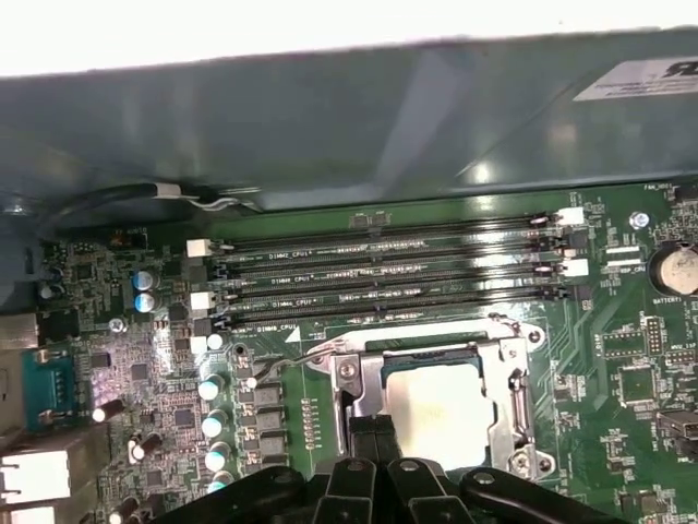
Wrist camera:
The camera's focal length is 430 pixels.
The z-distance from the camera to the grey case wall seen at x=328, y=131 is 9.7 centimetres.
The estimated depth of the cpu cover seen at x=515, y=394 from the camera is 18.1 centimetres.
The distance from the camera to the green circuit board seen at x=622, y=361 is 18.9 centimetres.
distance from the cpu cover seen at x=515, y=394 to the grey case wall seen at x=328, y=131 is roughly 14.0 centimetres
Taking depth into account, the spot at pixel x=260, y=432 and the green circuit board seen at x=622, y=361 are 16.0 centimetres apart.
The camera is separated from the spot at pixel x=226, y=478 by 18.0 centimetres.
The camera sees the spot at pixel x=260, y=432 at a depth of 17.9 centimetres.
